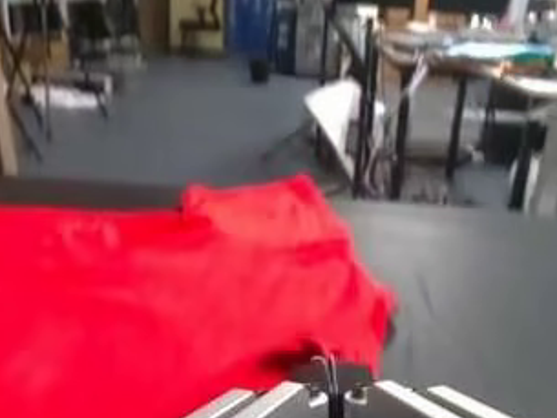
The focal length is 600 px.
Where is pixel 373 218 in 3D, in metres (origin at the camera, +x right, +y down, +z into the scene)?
(0.098, 0.010, 0.619)

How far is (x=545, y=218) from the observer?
640 millimetres

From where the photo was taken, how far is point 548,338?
41.7 centimetres

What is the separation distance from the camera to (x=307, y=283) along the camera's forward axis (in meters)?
0.44

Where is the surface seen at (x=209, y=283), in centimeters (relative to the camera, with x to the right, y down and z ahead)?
(-4.9, 5.4, 43.0)

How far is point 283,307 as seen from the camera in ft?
1.35

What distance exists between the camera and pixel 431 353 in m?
0.40

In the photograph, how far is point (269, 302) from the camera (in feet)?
1.36

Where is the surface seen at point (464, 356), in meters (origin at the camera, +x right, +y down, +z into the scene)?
(0.124, 0.098, 0.391)

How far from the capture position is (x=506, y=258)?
541 mm

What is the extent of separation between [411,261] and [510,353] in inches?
5.61

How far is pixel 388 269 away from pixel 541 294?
126 millimetres

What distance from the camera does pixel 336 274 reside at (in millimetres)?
450

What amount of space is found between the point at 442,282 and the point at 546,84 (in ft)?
4.03

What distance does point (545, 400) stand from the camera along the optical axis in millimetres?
351
